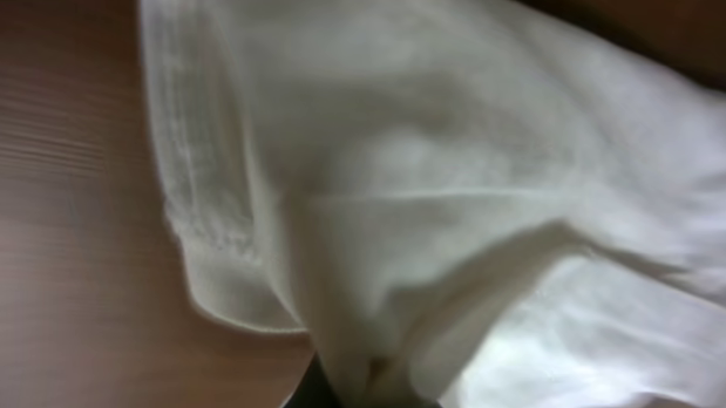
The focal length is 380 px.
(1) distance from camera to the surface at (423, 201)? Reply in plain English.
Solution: From the viewpoint of this photo, the surface at (423, 201) is 12.4 centimeters away.
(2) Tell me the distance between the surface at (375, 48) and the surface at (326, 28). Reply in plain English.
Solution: The distance separating the surface at (375, 48) and the surface at (326, 28) is roughly 1.4 centimeters.
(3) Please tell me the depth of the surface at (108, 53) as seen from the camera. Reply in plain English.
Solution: Seen from the camera, the surface at (108, 53) lies at a depth of 8.9 centimeters.
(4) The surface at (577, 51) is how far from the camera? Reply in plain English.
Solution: The surface at (577, 51) appears at a camera distance of 11.1 centimeters.
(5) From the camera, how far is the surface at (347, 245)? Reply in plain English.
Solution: In this image, the depth of the surface at (347, 245) is roughly 12.1 centimeters.
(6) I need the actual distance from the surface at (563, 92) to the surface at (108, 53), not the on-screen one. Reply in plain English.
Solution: The 3D distance between the surface at (563, 92) and the surface at (108, 53) comes to 12.6 centimeters.
